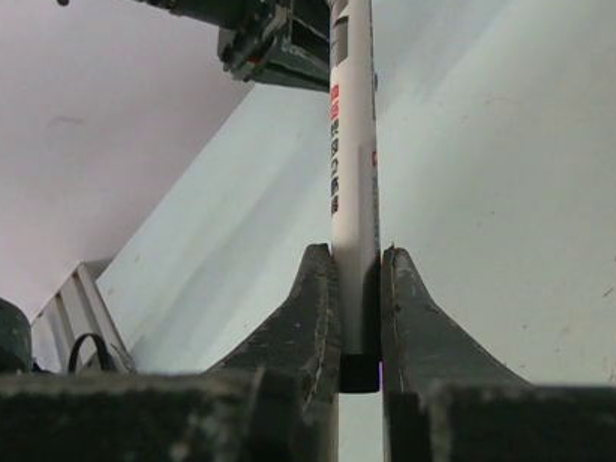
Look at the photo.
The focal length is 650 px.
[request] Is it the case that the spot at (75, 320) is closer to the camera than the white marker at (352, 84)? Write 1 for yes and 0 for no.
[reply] 0
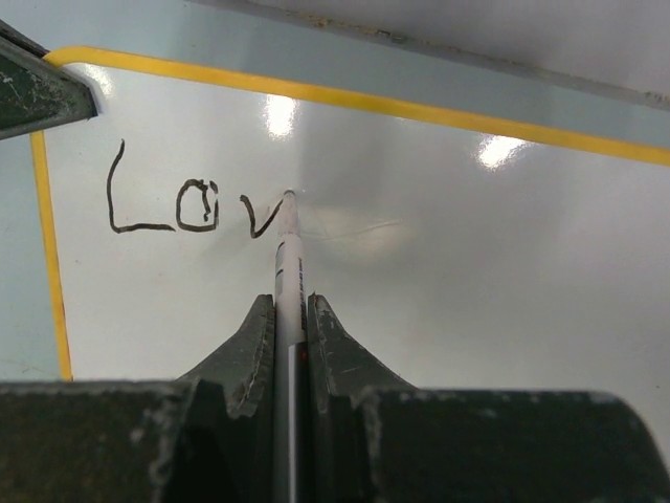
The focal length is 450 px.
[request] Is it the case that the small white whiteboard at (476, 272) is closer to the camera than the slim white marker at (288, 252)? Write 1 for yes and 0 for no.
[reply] 0
